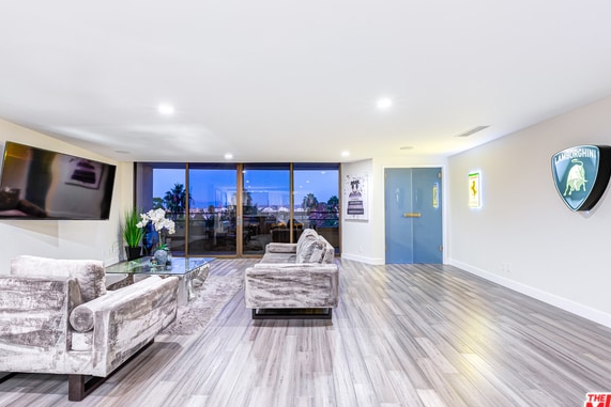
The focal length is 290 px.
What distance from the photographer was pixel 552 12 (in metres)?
1.75

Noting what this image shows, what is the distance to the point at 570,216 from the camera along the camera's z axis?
11.6 ft

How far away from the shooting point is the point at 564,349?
2.58m

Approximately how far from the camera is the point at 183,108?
10.7ft

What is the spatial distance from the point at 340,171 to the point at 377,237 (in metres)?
1.93

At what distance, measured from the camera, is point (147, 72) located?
94.0 inches

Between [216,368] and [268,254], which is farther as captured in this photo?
[268,254]

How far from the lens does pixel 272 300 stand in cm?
315

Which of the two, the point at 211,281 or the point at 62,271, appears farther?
the point at 211,281

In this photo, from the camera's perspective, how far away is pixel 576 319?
325 cm

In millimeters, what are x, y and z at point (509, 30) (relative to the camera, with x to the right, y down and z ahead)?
(1307, -1112, 1903)

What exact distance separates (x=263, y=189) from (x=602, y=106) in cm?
596

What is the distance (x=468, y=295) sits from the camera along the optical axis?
13.6 feet

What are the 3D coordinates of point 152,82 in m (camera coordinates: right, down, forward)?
(-1.39, -1.10, 2.59)

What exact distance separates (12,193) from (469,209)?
7125mm

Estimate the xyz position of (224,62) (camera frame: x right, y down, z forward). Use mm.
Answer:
(-641, -1105, 2252)

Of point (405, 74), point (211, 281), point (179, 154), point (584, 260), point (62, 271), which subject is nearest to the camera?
point (62, 271)

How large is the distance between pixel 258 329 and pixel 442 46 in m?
2.97

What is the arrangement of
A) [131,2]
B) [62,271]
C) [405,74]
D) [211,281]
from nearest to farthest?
[131,2], [62,271], [405,74], [211,281]

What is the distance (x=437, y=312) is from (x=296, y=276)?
1.77 m

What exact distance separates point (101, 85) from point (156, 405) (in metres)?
2.69

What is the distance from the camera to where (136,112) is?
11.0 ft

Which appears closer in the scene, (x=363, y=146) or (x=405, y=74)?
(x=405, y=74)
